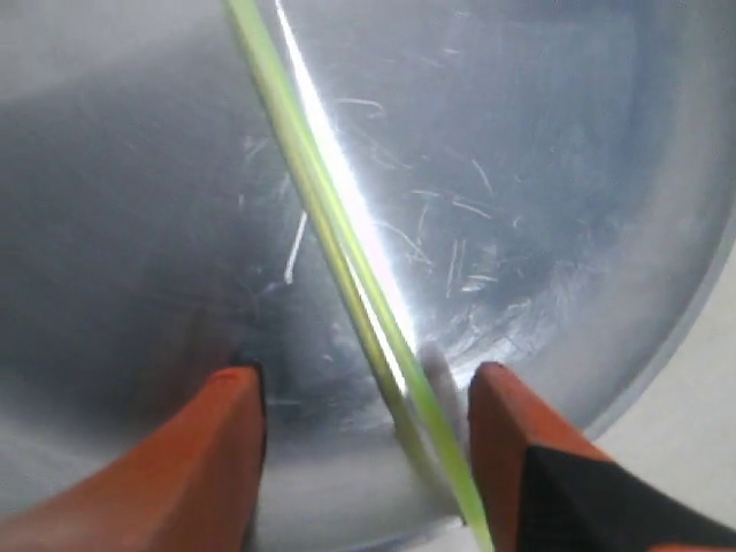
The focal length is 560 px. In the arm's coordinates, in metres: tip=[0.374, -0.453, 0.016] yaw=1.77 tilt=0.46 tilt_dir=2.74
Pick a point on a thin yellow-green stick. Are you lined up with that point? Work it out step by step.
Thin yellow-green stick: pixel (326, 230)
Spot straight below the gripper: (357, 387)
Error right in the image ~ -0.007 m
Error up in the image ~ 0.037 m
Image right, in the arm's axes = (cos(yaw), sin(yaw)) = (cos(1.77), sin(1.77)) = (-0.198, 0.980)
Image up, in the arm's axes = (-sin(yaw), cos(yaw)) = (-0.980, -0.198)
Move = error right * image right + error up * image up = -0.007 * (-0.198, 0.980) + 0.037 * (-0.980, -0.198) = (-0.035, -0.014) m
Target = tip + move = (0.374, -0.453) + (-0.035, -0.014) = (0.339, -0.467) m
Distance to move = sqrt((-0.035)**2 + (-0.014)**2) = 0.038 m
Lined up (within 0.02 m)? 0.038 >= 0.02, so no
